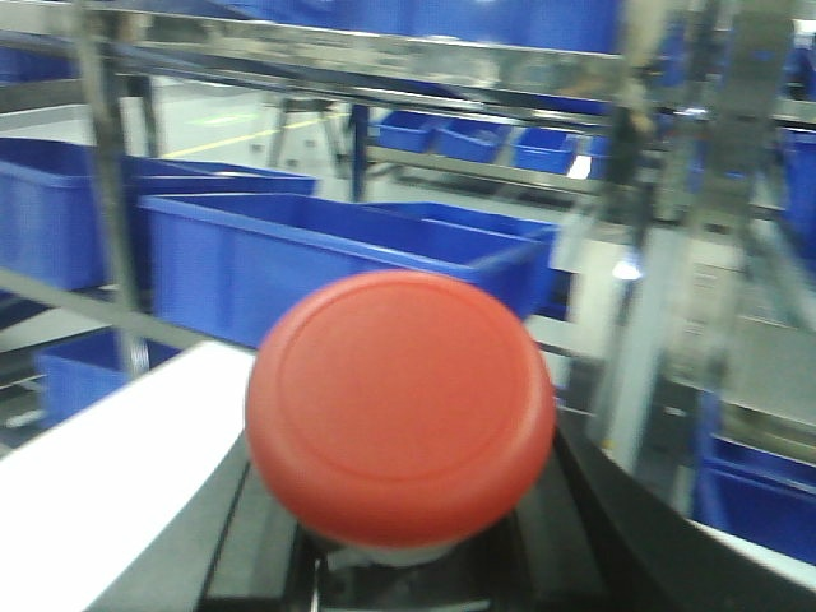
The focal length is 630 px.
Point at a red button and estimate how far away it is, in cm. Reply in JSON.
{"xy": [398, 402], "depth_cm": 7.6}
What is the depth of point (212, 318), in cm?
83.2
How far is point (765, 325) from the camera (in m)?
0.472
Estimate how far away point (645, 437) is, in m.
0.676
